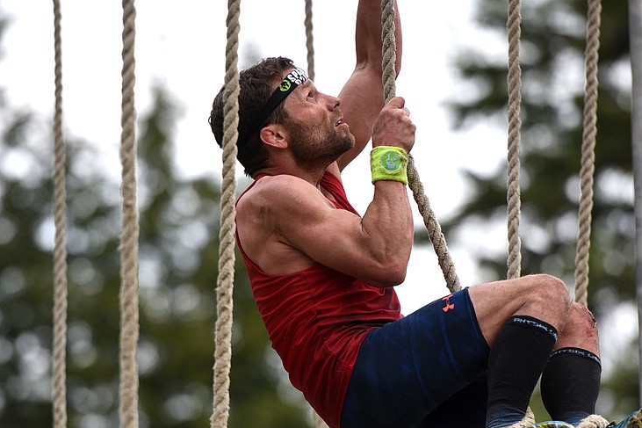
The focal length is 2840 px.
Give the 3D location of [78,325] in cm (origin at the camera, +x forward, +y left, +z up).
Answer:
(3895, 333, -153)

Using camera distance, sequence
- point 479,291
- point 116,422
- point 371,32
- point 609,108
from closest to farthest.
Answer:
point 479,291 < point 371,32 < point 609,108 < point 116,422

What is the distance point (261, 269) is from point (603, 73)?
20284 millimetres

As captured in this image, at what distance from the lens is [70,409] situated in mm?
37070

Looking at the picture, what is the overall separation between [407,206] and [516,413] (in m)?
0.77

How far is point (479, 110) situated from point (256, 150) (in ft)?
69.5

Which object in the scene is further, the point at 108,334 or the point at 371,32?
the point at 108,334

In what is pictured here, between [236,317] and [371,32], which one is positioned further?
[236,317]

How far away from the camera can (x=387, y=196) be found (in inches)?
277

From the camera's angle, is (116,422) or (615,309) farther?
(116,422)

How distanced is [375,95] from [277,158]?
34.9 inches

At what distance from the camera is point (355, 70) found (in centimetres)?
882

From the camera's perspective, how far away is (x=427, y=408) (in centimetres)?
712

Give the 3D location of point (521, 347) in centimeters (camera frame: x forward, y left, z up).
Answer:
(670, -47, -31)

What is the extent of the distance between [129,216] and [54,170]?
345cm

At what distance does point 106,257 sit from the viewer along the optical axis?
40315 millimetres

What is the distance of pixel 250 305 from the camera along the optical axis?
128ft

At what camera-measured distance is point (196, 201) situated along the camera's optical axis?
1597 inches

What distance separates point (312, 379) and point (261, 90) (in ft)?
3.17

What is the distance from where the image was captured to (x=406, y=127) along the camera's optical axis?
7.18 meters

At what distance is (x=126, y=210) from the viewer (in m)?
6.19

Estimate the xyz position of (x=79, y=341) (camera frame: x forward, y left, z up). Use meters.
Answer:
(38.95, 3.32, -1.75)

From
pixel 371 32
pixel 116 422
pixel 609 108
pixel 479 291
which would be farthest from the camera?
pixel 116 422
